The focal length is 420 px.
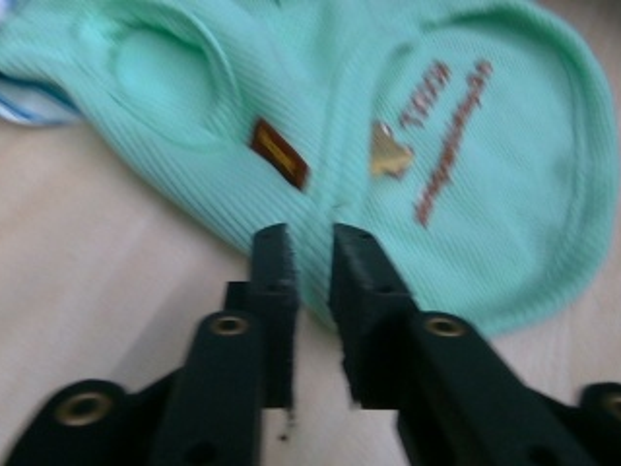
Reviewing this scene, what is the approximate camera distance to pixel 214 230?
0.459 ft

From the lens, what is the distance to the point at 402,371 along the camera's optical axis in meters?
0.08

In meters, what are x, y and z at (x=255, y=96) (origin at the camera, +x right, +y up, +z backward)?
(-0.020, 0.050, -0.152)

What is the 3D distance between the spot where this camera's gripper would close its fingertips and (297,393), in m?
0.05

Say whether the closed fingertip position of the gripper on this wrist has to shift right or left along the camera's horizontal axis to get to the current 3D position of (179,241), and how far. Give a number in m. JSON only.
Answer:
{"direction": "left", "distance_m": 0.045}

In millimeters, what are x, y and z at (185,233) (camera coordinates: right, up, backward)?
(-44, 0, -145)

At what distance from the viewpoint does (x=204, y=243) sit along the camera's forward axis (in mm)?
145

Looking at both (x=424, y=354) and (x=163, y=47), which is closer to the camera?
(x=424, y=354)

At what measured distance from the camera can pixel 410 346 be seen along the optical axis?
2.84 inches

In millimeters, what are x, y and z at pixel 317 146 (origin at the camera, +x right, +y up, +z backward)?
(2, 30, -145)

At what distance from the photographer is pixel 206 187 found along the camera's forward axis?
13.5 centimetres

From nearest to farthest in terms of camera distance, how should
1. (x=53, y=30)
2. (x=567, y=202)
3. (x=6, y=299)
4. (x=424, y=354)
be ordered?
1. (x=424, y=354)
2. (x=6, y=299)
3. (x=53, y=30)
4. (x=567, y=202)

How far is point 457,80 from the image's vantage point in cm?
18.3

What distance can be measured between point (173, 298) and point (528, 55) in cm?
18.4

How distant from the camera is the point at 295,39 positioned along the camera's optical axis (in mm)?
173

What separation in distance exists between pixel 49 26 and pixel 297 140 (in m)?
0.10

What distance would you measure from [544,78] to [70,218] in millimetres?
203

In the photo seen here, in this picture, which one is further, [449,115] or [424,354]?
[449,115]

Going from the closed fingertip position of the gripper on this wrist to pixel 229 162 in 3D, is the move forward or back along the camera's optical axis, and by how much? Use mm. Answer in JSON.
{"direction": "forward", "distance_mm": 30}

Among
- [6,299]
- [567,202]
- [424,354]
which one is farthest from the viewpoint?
[567,202]

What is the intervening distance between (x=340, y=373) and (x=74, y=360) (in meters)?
0.08

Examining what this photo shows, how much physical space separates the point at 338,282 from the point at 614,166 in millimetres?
147

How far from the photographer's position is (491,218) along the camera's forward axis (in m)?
0.16

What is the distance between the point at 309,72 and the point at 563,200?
0.11m

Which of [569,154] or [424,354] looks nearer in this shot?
[424,354]

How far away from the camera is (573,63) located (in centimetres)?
19.5

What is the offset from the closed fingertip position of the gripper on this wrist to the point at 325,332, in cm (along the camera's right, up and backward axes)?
(0.5, -2.5, -2.6)
